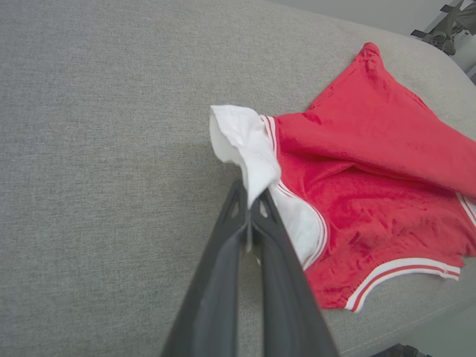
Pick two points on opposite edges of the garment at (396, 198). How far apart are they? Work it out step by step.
True size ≈ 25.1 cm
Edges: (323, 91), (451, 278)
Size in pixels = √((451 - 323)² + (278 - 91)²) = 227 px
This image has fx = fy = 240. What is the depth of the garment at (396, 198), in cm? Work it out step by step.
Distance = focal length · true size / size in pixels = 240 · 25.1 / 227 = 26.5 cm
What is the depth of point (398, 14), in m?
0.70
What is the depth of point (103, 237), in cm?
17.0
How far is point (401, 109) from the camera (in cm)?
32.0
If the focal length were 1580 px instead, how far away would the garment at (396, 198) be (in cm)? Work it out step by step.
Distance = focal length · true size / size in pixels = 1580 · 25.1 / 227 = 174.7 cm
